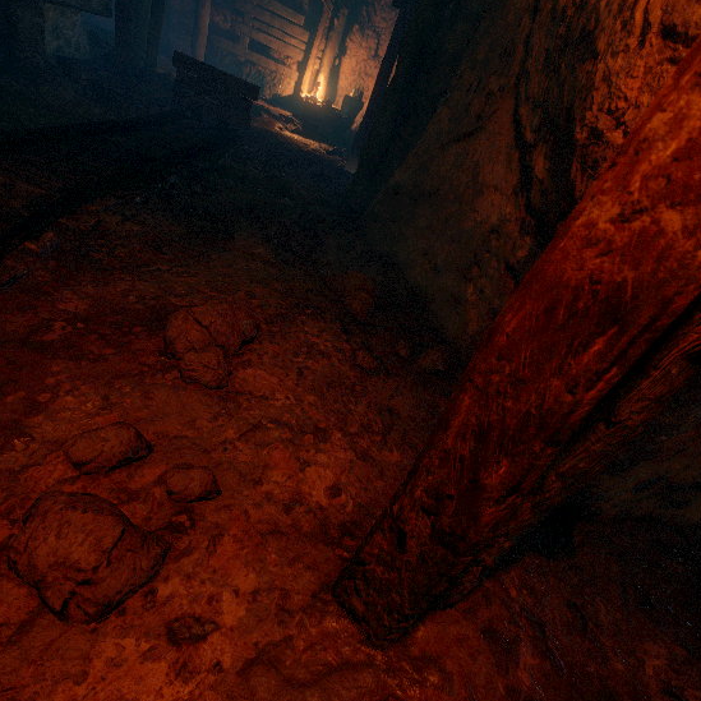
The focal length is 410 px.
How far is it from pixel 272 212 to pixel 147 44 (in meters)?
6.74

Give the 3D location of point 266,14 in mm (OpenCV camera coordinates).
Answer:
(-2296, -9214, 11115)

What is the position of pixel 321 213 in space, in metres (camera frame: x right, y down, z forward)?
(-0.33, -1.56, 4.64)

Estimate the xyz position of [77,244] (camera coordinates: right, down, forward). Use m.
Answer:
(-1.68, -0.66, 2.57)

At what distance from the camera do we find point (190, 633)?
1255 millimetres

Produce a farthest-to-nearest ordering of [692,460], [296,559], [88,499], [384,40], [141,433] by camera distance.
[384,40]
[692,460]
[141,433]
[296,559]
[88,499]

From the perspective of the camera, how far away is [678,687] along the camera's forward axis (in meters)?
1.68

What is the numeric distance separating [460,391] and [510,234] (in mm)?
2306

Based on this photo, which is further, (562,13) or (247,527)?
(562,13)

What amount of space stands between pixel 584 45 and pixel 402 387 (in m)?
2.16

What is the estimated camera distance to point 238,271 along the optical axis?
290 centimetres

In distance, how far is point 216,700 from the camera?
1145mm

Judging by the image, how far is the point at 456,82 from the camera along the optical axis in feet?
12.7

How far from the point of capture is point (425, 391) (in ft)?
9.10

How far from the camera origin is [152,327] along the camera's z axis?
213cm

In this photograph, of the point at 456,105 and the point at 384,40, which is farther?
the point at 384,40

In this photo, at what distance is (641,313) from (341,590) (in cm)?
124

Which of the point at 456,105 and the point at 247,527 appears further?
the point at 456,105

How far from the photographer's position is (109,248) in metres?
2.65

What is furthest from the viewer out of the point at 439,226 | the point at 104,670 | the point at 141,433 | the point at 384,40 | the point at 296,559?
the point at 384,40

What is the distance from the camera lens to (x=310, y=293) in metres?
2.95

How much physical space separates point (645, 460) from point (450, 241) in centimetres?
220

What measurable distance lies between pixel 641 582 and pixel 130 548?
2396 millimetres
